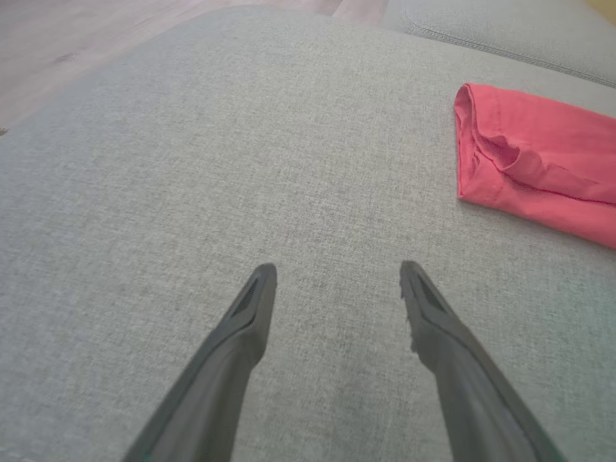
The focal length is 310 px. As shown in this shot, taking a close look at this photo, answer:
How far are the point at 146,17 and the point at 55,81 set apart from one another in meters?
0.525

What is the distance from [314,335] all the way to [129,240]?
0.318 ft

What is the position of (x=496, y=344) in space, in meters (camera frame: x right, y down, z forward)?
(0.082, 0.049, 0.127)

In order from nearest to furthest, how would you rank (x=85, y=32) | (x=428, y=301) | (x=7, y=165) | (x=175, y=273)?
(x=428, y=301), (x=175, y=273), (x=7, y=165), (x=85, y=32)

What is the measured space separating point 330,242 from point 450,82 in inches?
7.92

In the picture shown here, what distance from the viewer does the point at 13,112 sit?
819 millimetres

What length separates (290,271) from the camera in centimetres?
14.4

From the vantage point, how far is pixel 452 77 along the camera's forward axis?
26.6 centimetres

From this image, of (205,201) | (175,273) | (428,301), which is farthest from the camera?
(205,201)

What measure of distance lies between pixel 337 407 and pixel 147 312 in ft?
0.282

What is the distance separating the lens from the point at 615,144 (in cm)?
18.4

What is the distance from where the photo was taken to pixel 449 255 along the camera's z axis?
0.150 m

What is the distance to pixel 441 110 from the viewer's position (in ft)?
0.745

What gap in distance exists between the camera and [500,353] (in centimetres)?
12.5

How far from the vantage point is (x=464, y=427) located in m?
0.061

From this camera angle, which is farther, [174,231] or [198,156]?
[198,156]

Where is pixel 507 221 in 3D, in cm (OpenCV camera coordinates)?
(10.9, -0.5, 16.3)

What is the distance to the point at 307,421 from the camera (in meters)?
0.113

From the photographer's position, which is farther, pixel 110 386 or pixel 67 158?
pixel 67 158

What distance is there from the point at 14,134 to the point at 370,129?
0.228 meters

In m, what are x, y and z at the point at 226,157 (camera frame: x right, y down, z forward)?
(-0.046, -0.042, 0.185)

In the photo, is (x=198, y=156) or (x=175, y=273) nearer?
(x=175, y=273)

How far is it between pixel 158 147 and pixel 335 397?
0.164m
